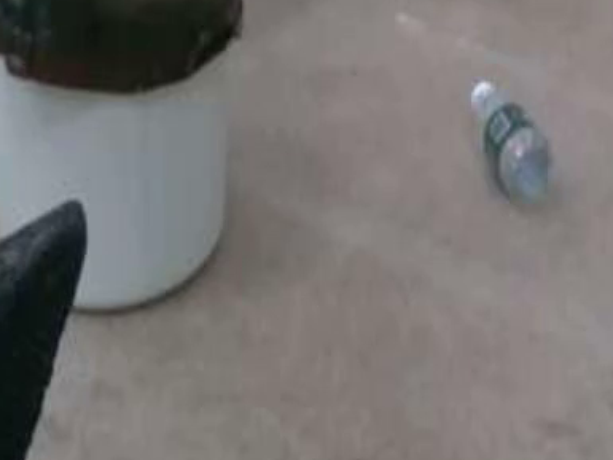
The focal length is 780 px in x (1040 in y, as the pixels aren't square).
the point at (187, 408) camera range:
553 mm
the point at (338, 311) z-depth:
647 mm
the point at (370, 78) rearward offset from the point at (346, 193):
182 mm
range to the point at (503, 422):
557 mm
distance from camera to the point at (593, 362):
606 mm
